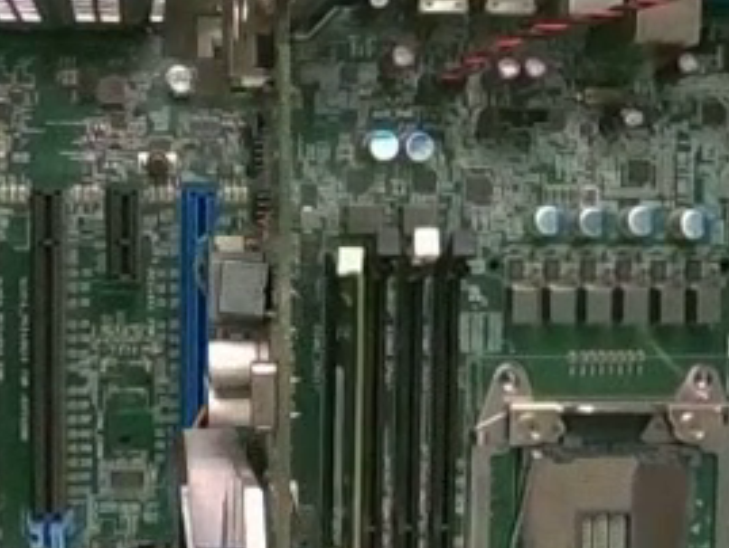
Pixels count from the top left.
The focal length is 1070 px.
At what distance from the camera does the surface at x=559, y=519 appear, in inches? 12.4 inches
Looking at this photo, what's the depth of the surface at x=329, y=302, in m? 0.297 metres
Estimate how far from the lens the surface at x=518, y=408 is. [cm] 30.9 centimetres
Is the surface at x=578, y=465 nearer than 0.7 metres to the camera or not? Yes
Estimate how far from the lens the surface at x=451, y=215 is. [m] 0.306 metres
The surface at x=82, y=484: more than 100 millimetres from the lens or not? Yes
